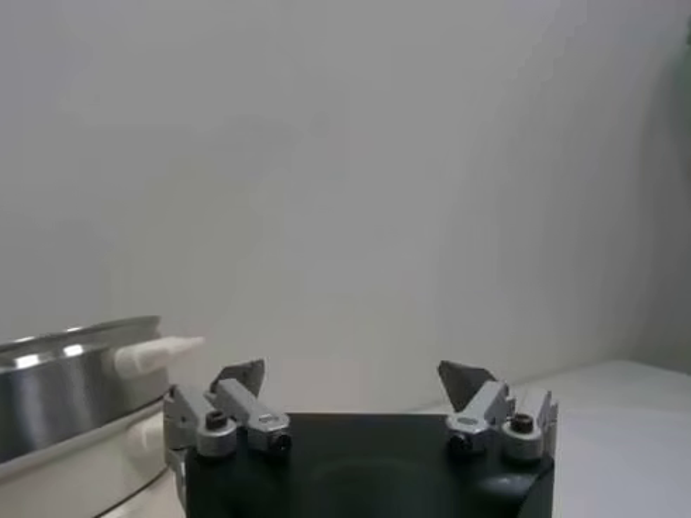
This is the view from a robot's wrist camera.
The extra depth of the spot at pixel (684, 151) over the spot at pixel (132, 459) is 34.5 centimetres.
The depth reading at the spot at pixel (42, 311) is 69.4 centimetres.
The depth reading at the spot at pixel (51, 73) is 70.2 centimetres.
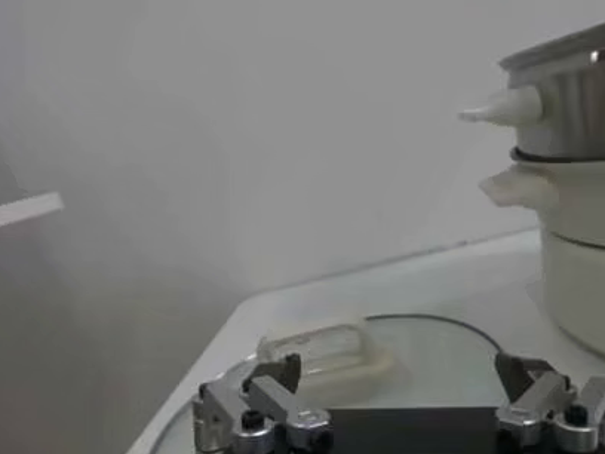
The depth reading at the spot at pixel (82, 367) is 80.6 centimetres.
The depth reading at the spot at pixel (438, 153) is 64.7 centimetres.
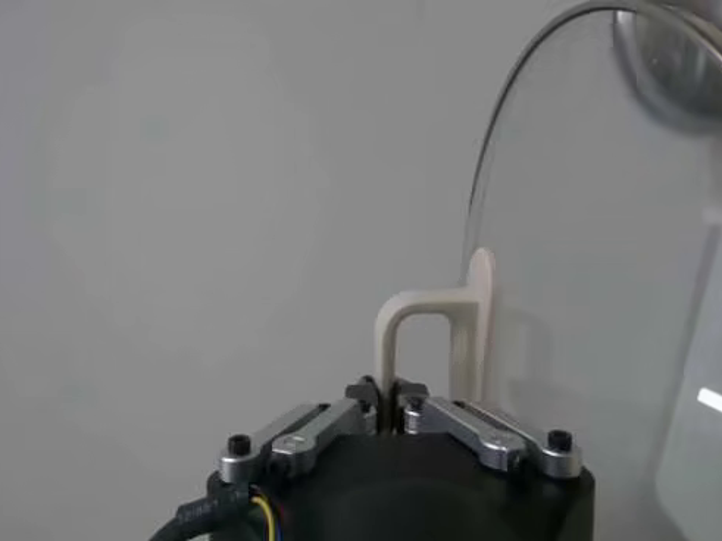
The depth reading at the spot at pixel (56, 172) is 50.5 centimetres.
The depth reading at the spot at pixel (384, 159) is 47.9 centimetres.
